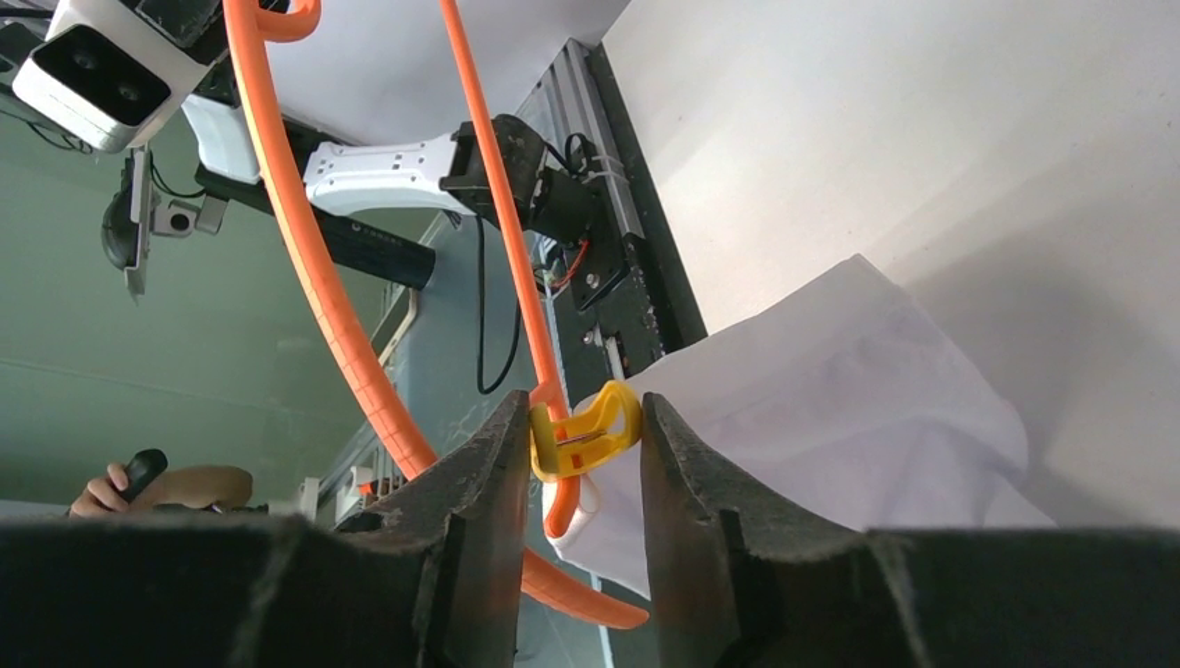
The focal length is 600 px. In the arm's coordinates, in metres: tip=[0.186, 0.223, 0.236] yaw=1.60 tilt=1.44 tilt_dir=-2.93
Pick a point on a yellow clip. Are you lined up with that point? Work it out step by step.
Yellow clip: at (587, 446)
Where the gripper would land if lowered straight down: (979, 500)
Gap right in the picture ≈ 0.009 m, after correcting for the viewing angle (in raw pixels, the point is left of the landing spot)
Gap up in the picture ≈ -0.013 m, after correcting for the viewing angle (in raw pixels, the point is above the landing spot)
Picture right, in the arm's axes = (cos(yaw), sin(yaw)) = (cos(1.60), sin(1.60)) = (-0.029, 1.000)
Picture up, in the arm's axes = (-sin(yaw), cos(yaw)) = (-1.000, -0.029)
Move = gap right × picture right + gap up × picture up = 0.009 × (-0.029, 1.000) + (-0.013) × (-1.000, -0.029) = (0.013, 0.009) m
Goal = tip + move = (0.186, 0.223) + (0.013, 0.009) = (0.199, 0.232) m
Distance to move = √(0.013² + 0.009²) = 0.016 m
Lined up (within 0.02 m)? 0.016 < 0.02, so yes
